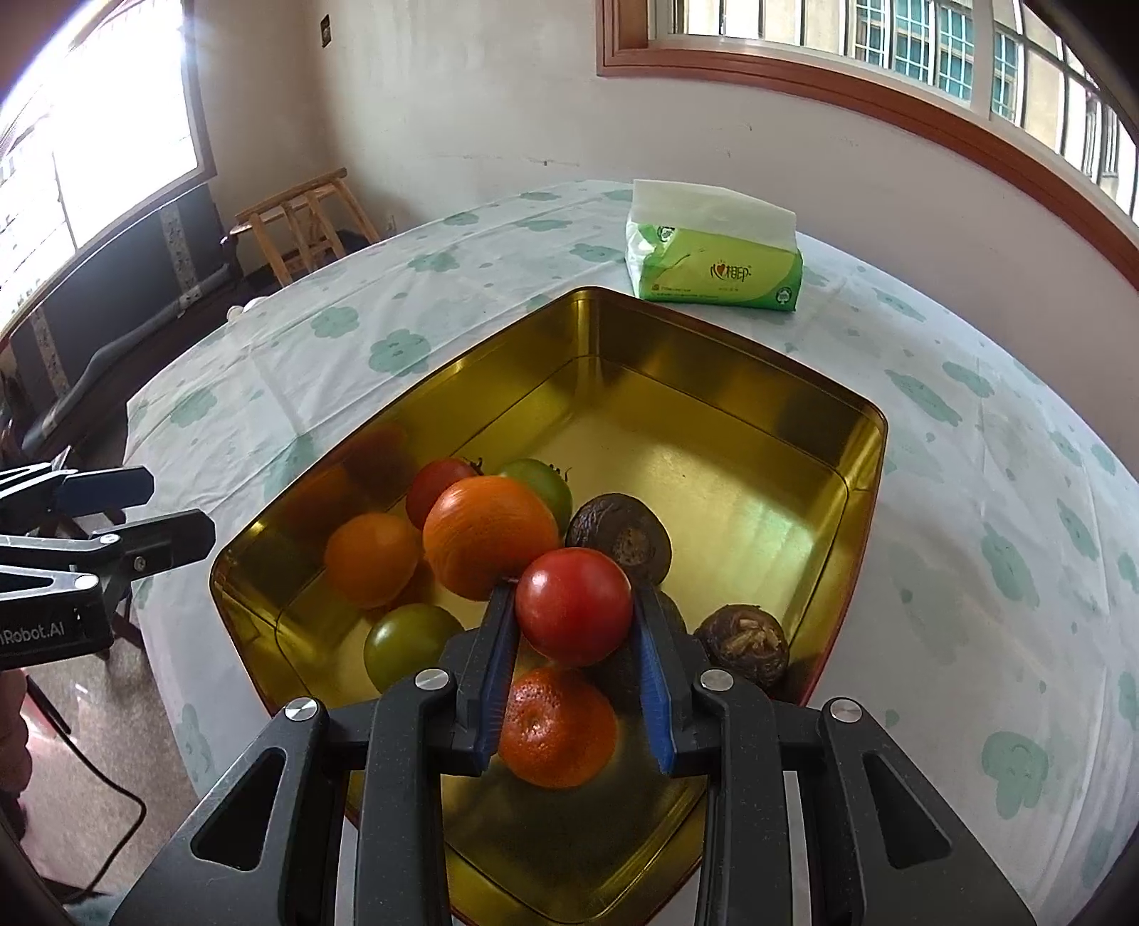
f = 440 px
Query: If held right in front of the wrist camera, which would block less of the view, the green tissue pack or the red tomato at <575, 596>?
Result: The red tomato.
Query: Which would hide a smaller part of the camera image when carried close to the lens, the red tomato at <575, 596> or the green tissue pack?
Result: The red tomato.
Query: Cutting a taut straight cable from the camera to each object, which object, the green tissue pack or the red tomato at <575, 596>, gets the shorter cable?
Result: The red tomato.
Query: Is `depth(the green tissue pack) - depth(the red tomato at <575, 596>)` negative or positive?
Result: Positive.
